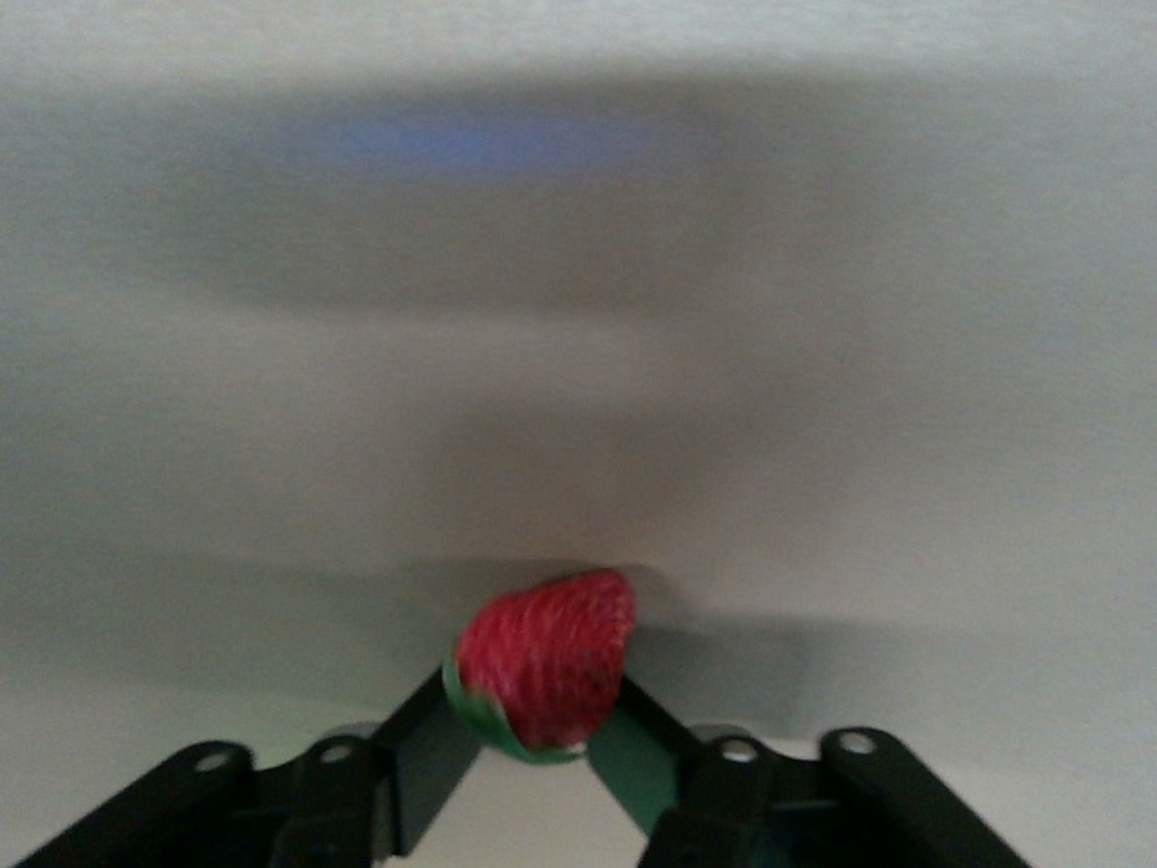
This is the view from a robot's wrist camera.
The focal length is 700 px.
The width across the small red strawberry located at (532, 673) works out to 3.7 centimeters.
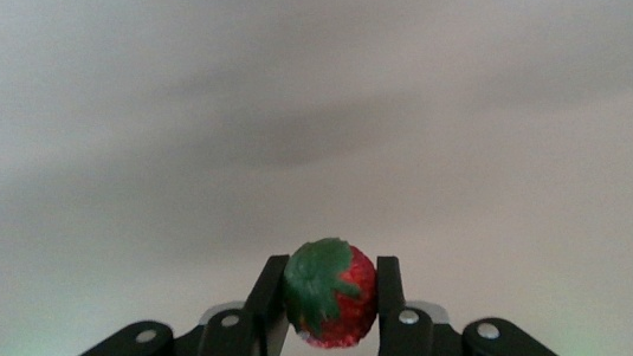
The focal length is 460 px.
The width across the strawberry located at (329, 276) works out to 2.7 centimeters.
